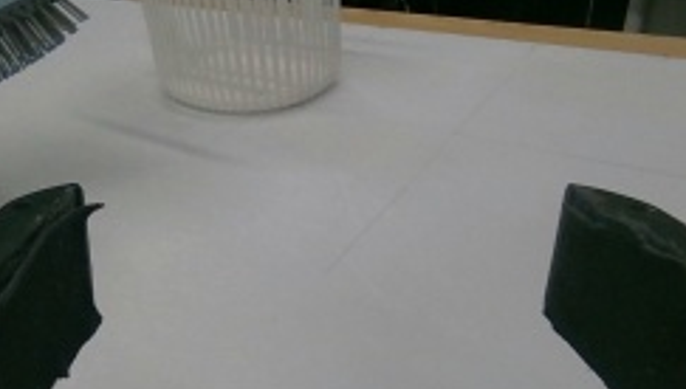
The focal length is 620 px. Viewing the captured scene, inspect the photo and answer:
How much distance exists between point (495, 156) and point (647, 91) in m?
0.118

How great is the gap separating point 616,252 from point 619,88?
327mm

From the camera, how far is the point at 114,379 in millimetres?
203

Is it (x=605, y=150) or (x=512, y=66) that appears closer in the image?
(x=605, y=150)

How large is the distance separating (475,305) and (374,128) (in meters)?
0.150

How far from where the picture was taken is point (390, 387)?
199 millimetres

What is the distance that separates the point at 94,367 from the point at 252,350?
56mm

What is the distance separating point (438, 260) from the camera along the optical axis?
0.252 metres

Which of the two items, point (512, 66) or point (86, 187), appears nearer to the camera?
point (86, 187)

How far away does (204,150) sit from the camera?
34.0 centimetres

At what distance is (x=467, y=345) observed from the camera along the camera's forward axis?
214mm

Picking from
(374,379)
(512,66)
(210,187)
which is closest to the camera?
(374,379)

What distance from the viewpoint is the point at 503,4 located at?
1824 mm

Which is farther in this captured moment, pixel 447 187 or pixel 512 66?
pixel 512 66

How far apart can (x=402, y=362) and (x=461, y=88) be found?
22.9 cm

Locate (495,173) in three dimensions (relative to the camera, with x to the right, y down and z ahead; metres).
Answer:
(0.072, -0.010, 0.307)

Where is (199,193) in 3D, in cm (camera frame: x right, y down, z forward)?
(-7.3, -0.1, 30.4)

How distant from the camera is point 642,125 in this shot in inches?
13.45

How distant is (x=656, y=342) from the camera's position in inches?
3.18

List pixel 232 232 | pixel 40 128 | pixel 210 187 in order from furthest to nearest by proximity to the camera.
pixel 40 128 → pixel 210 187 → pixel 232 232

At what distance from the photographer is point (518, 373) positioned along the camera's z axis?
203 millimetres

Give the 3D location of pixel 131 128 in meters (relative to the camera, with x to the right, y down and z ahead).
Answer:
(-0.133, -0.042, 0.372)

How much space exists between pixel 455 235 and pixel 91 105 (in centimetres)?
27.3
